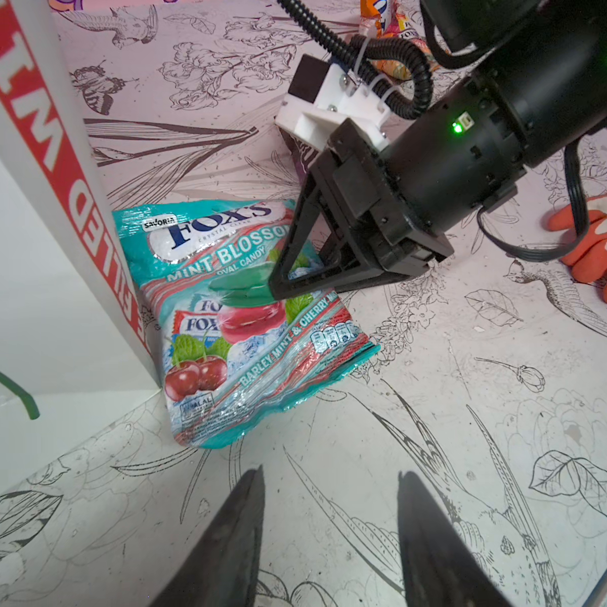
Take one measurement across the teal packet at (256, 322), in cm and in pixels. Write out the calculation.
Real size ≈ 14.8 cm
Endpoints: (223, 201), (281, 410)
Size in pixels = √((281 - 223)² + (410 - 201)²) = 217 px
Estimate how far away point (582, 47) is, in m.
0.136
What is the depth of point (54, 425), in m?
0.173
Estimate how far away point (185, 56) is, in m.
0.408
